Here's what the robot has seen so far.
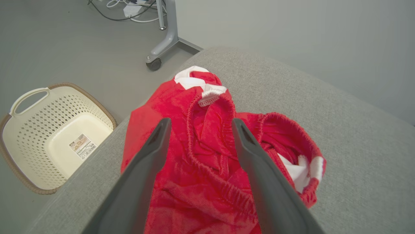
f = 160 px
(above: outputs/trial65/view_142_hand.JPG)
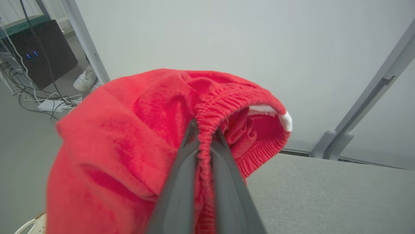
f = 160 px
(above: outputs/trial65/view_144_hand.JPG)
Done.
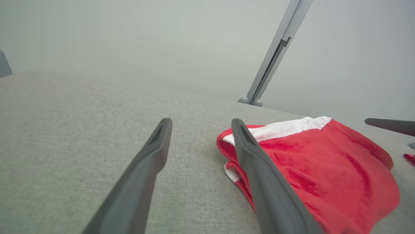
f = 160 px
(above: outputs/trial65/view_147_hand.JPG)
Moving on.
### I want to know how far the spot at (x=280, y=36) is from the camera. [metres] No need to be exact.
Roughly 0.55 m

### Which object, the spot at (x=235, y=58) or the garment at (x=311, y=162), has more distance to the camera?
The spot at (x=235, y=58)

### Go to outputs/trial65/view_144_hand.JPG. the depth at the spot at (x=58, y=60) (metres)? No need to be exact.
Roughly 1.26 m

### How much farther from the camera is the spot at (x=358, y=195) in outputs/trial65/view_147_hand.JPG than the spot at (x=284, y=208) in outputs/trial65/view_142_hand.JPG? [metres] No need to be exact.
0.14 m

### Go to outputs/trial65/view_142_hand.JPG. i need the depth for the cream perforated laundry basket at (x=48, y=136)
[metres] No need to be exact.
Roughly 0.52 m

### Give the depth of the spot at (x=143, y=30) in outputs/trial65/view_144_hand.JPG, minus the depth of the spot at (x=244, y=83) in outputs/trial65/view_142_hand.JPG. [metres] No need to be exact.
0.29 m

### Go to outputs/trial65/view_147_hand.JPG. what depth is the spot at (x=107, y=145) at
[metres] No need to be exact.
Roughly 0.19 m

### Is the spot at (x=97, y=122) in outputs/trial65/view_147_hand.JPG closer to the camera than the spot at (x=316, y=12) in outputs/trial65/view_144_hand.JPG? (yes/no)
Yes

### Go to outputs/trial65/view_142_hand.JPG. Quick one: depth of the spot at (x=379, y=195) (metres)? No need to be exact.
Roughly 0.17 m

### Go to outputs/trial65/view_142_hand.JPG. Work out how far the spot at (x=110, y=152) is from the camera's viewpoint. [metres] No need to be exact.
Roughly 0.20 m

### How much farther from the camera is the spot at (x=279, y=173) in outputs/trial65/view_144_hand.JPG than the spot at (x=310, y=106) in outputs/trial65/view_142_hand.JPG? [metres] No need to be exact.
0.14 m

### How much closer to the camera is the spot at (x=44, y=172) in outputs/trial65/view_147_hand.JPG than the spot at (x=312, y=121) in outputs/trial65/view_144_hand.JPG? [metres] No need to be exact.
0.48 m

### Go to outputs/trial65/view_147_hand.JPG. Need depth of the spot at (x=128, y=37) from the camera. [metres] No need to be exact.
Roughly 0.54 m

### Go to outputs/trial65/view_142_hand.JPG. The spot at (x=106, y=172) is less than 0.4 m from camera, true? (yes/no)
Yes

